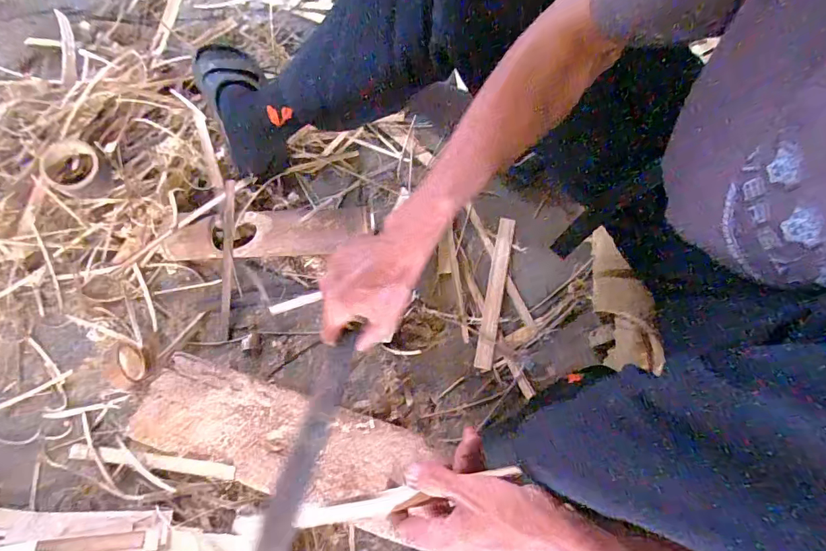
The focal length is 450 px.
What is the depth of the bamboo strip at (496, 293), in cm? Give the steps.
Endpoints: (507, 218), (481, 371)
Physical span ≈ 22.4 cm
Span in pixels = √((507 - 481)² + (371 - 218)²) = 155 px
Depth = focal length · physical span / span in pixels = 450 · 22.4 / 155 = 65.0 cm
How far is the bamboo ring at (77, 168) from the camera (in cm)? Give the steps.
Endpoints: (39, 170), (113, 170)
Physical span ≈ 11.3 cm
Span in pixels = 113 - 39 = 74 px
Depth = focal length · physical span / span in pixels = 450 · 11.3 / 74 = 68.7 cm
